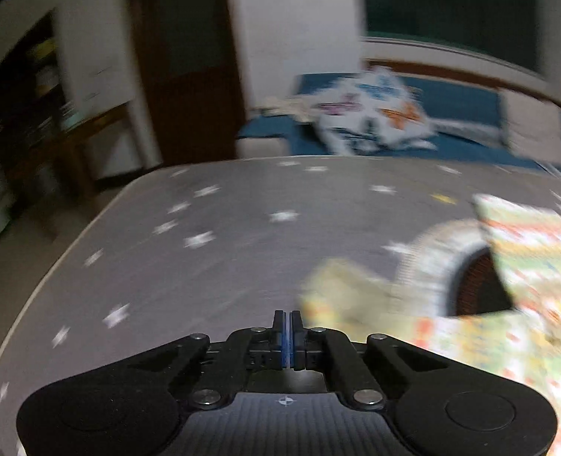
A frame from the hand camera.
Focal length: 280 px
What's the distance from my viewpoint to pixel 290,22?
Somewhere near 140.9 cm.
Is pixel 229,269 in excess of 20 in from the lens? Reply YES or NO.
NO
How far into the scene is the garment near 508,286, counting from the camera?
I'd say 18.7 cm.
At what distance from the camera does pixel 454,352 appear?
It's about 15.2 cm away.
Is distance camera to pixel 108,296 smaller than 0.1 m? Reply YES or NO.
NO
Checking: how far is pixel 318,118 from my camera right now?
That's 130.1 cm.
